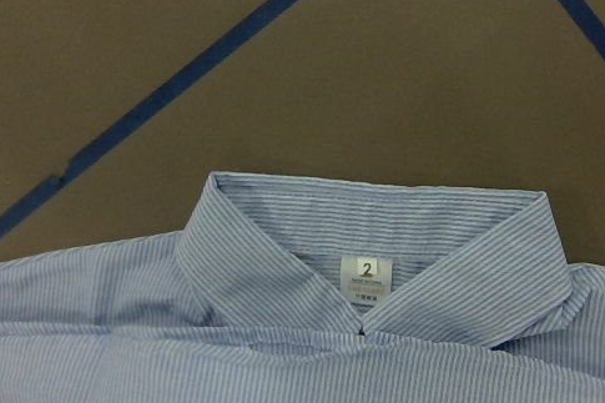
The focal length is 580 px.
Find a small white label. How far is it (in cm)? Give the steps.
Location: (366, 276)
Edges: (341, 280), (391, 280)
Size in the image = 391 - 341 = 50 px
Actual size: about 2.5 cm
Distance = focal length * actual size / size in the image = 580 * 2.5 / 50 = 29.0 cm
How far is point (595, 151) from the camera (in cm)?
27.8
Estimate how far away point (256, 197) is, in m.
0.288
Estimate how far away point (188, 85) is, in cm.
29.6
